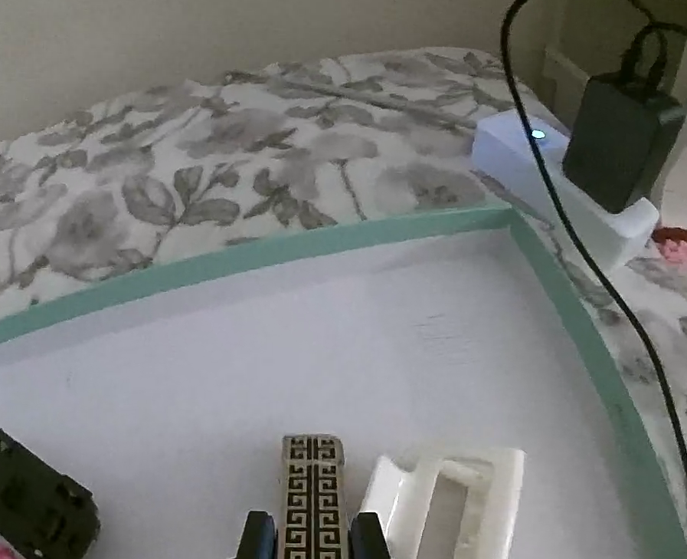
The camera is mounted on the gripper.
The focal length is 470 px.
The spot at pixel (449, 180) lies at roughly 271 mm from the camera.
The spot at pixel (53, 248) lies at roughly 248 mm from the camera.
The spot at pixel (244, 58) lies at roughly 434 mm from the camera.
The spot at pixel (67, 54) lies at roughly 379 mm from the camera.
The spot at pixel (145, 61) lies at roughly 411 mm from the camera.
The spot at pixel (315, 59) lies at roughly 404 mm from the camera.
